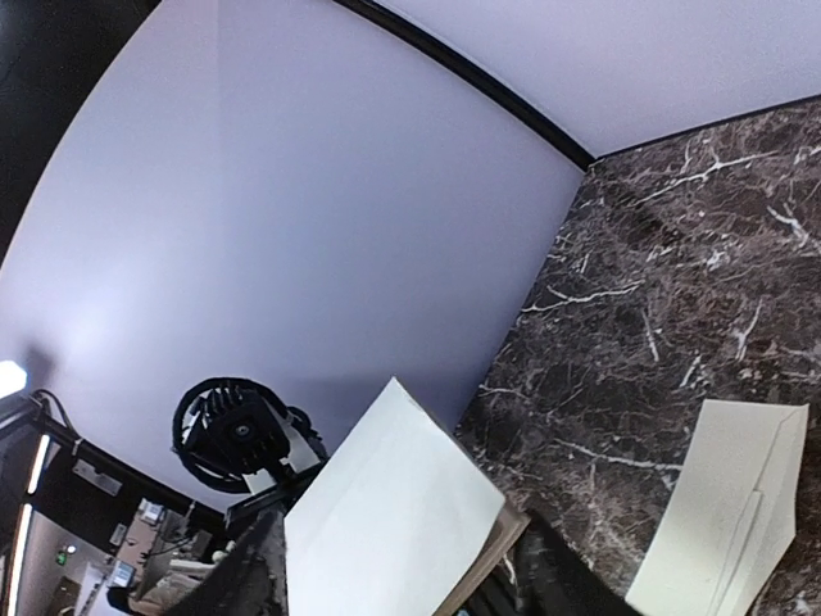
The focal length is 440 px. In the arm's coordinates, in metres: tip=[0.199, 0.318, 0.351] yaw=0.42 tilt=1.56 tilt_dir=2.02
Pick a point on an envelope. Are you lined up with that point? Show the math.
Envelope: at (725, 531)
Going straight down, the gripper lands at: (781, 615)
Gap right in the image: about -0.009 m
Gap up in the image: about 0.094 m
Image right, in the arm's axes = (cos(yaw), sin(yaw)) = (cos(0.42), sin(0.42)) = (0.913, 0.408)
Image up, in the arm's axes = (-sin(yaw), cos(yaw)) = (-0.408, 0.913)
Move = gap right * image right + gap up * image up = -0.009 * (0.913, 0.408) + 0.094 * (-0.408, 0.913) = (-0.047, 0.082) m
Target = tip + move = (0.199, 0.318) + (-0.047, 0.082) = (0.152, 0.400) m
Distance to move = sqrt((-0.047)^2 + 0.082^2) = 0.095 m
Lined up (within 0.02 m)? 0.095 >= 0.02, so no
